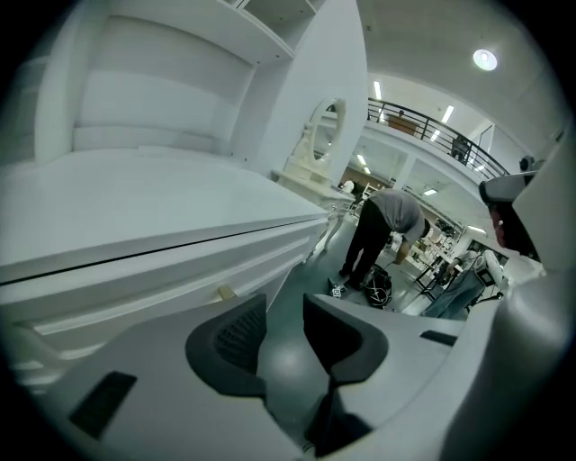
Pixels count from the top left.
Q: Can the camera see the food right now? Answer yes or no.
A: no
